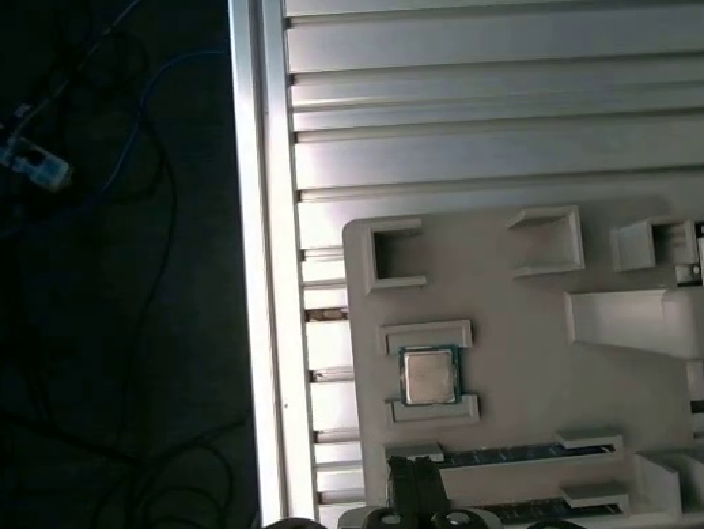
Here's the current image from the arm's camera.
**What depth would a depth sensor at the camera report for the grey holder tray at (511, 291) in centimeters? Answer in JSON.**
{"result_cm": 34.6}

**Measure how far point (443, 83) and the ribbed metal table at (525, 67) are from each other. Measure in centimeters. Answer in JSON.**
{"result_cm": 5.7}

**Checking: how far is the ribbed metal table at (525, 67) from my camera right now in centimeters? Answer in JSON.**
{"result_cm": 36.4}

**Relative to the camera, is the cpu at (428, 374) nearer than point (176, 146)? Answer in JSON.**
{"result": true}

